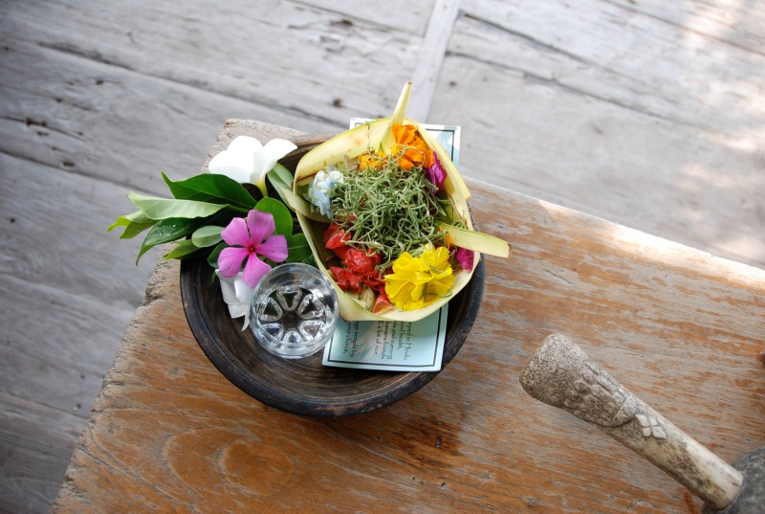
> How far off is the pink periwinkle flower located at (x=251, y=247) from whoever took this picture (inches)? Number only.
23.4
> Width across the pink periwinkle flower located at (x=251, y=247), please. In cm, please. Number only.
4.9
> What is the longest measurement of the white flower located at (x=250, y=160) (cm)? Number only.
6.0
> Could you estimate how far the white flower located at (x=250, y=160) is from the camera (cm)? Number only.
61.4
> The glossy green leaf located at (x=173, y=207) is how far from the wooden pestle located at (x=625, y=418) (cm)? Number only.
32.2
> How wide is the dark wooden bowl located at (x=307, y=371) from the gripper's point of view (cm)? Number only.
18.2
